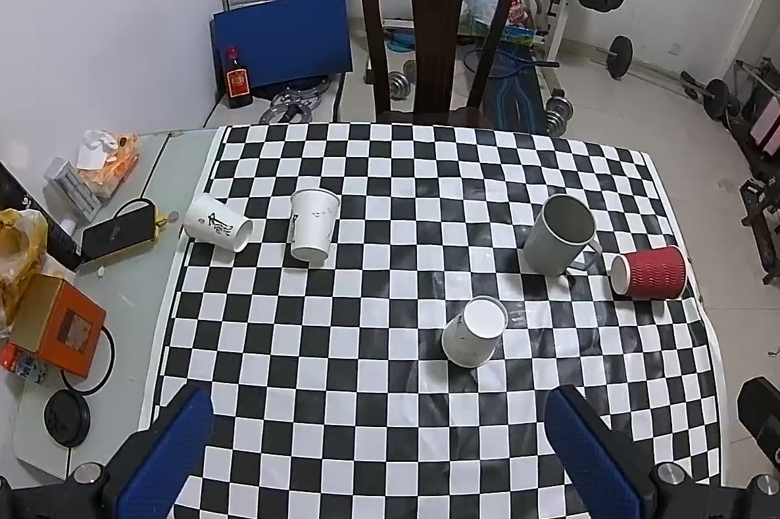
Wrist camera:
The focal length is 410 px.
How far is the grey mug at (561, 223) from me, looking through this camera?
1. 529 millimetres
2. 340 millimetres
1
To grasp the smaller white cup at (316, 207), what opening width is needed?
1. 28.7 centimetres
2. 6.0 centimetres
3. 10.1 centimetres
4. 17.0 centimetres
2
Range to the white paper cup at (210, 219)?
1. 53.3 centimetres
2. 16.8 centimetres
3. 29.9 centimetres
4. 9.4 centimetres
1
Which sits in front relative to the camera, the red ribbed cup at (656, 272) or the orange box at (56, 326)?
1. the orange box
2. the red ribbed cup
1
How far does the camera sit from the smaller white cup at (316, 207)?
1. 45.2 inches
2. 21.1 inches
2
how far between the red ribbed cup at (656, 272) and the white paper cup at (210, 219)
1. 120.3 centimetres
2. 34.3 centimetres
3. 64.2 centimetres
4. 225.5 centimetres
3
